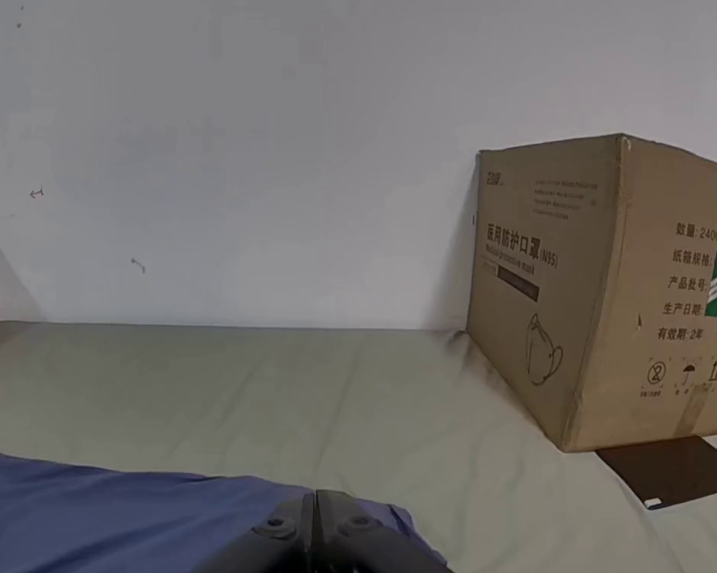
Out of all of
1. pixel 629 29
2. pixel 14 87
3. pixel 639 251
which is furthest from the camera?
pixel 629 29

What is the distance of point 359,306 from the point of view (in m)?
1.177

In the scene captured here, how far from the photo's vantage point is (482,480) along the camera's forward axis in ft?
1.822

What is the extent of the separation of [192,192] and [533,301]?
2.828 ft

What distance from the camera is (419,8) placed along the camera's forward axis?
99.2 centimetres

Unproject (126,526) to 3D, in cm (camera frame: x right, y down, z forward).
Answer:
(-26.7, 27.9, 40.3)

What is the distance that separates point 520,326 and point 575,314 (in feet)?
0.676

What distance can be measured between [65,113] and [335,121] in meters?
0.768

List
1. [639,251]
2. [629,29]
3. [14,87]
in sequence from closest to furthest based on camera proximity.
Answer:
[639,251], [14,87], [629,29]

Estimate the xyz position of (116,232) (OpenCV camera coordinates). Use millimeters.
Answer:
(-666, -158, 1070)

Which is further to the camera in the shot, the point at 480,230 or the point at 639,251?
the point at 480,230

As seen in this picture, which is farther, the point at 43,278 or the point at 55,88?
the point at 43,278

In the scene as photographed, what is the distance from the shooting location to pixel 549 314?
0.726 m

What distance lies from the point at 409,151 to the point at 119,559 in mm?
1051

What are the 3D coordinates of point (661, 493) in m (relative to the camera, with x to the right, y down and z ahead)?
(0.463, 0.299, 0.499)

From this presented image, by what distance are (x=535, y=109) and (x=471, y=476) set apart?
971mm

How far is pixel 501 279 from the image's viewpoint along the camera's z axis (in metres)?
0.968

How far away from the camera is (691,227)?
0.541 metres

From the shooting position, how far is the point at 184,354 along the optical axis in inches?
36.44

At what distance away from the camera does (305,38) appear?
0.994 metres

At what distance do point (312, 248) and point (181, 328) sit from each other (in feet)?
1.362

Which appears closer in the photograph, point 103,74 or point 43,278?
point 103,74

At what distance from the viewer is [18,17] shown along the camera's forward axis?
868mm
